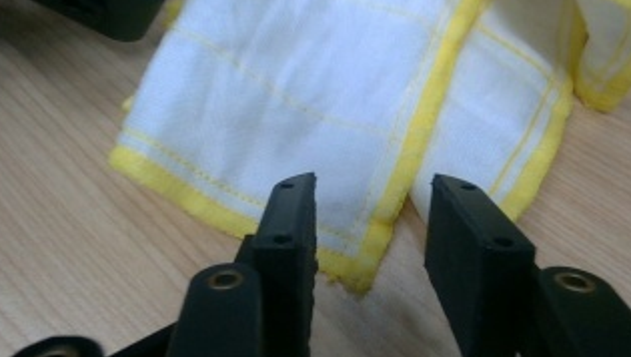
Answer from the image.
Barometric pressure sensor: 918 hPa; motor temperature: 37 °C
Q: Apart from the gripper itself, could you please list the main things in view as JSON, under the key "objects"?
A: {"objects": ["cloth", "wood-grain surface", "dark object at the top left edge"]}
Q: Give me the depth of the cloth @ column 327, row 81.
A: The camera is 14.9cm from the cloth @ column 327, row 81.
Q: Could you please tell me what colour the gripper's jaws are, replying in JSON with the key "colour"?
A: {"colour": "black"}
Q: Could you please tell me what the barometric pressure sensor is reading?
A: The barometric pressure sensor reads 918 hPa.
Q: Please verify whether the lens is less than 30cm from the surface at column 533, row 111. Yes or no?
A: Yes
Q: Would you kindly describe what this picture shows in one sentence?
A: A white cloth with yellow edging lies on a light wood-grain surface in front of the two open jaws of a gripper.
Q: Estimate the camera's range to the surface at column 569, row 193.
A: Close to 14.2cm.
